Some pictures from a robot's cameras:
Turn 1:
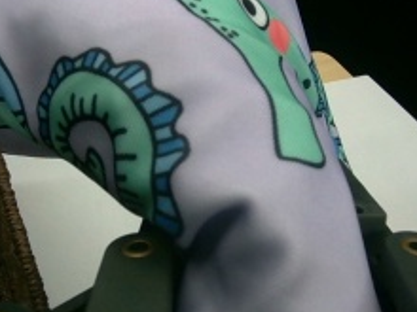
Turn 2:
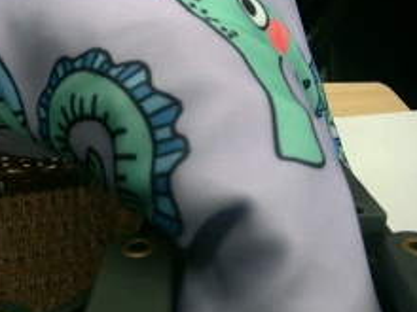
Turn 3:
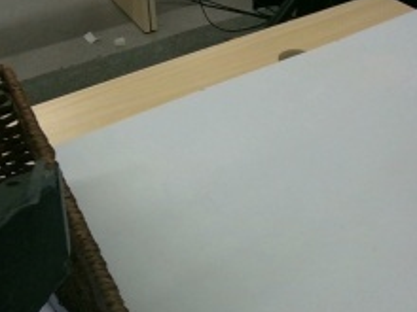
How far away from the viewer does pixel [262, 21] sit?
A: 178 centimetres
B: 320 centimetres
A
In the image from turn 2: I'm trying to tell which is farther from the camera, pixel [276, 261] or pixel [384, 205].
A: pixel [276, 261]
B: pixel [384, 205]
B
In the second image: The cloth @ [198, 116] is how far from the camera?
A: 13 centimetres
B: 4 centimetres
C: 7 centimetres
C
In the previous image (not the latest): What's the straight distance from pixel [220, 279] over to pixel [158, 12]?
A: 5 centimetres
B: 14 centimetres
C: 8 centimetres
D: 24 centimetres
A
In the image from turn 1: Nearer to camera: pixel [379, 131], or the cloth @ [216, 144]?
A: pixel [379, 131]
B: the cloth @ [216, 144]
B
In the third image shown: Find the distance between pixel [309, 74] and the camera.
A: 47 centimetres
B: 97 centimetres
A
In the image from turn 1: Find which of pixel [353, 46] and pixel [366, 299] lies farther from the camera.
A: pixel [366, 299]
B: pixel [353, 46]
B
